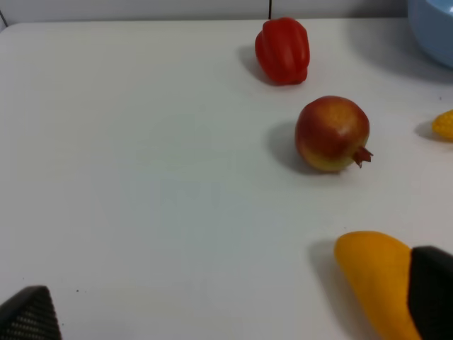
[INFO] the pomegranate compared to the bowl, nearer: The pomegranate
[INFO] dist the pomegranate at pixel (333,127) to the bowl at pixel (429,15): 22.8 cm
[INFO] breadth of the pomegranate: 7.0 cm
